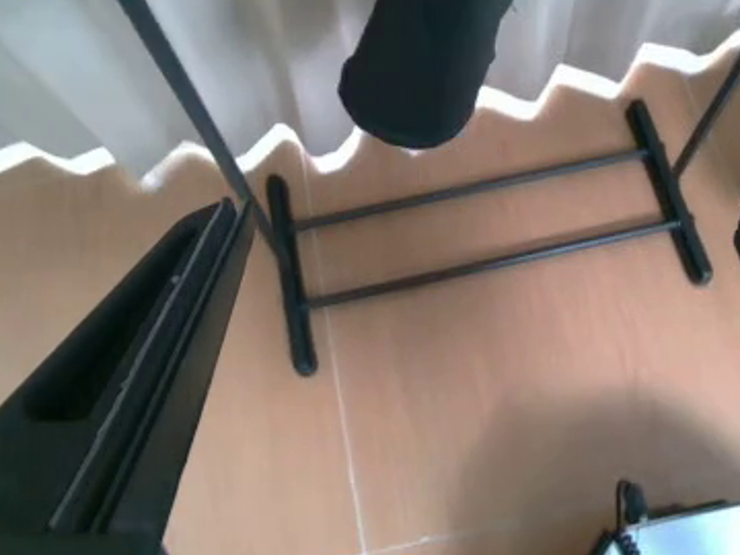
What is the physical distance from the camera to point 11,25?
3.331 ft

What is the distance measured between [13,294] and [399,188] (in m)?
0.816

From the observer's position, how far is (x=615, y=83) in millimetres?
1428

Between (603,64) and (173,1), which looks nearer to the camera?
(173,1)

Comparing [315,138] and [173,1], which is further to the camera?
[315,138]

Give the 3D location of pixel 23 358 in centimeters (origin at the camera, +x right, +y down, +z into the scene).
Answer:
(-66.5, 15.5, 138.8)

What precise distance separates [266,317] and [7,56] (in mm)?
624

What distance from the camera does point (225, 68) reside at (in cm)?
118.4

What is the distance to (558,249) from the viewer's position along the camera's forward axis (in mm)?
1300

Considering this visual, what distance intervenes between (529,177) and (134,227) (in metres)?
0.837

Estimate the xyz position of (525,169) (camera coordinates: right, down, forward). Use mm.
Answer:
(333, -231, 1398)

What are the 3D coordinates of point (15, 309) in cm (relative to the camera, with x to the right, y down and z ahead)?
(-70.6, 6.2, 143.7)

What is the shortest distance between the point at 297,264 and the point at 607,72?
2.572 ft

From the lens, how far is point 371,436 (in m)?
1.230

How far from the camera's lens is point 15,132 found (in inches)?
53.35

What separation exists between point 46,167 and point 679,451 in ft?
4.708

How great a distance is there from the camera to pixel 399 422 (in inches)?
48.52

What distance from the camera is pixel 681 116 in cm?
140.1

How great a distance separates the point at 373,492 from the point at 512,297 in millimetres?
443

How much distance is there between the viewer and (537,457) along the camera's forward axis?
117.2 centimetres

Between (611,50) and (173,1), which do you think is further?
(611,50)
